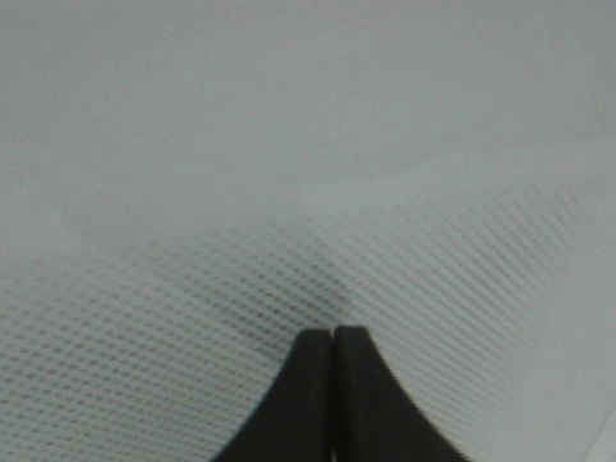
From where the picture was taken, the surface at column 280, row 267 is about 12.2cm away.
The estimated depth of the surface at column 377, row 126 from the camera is 11.2cm.
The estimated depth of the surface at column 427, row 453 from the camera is 7.7cm.
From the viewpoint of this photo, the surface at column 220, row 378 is 13.3cm away.
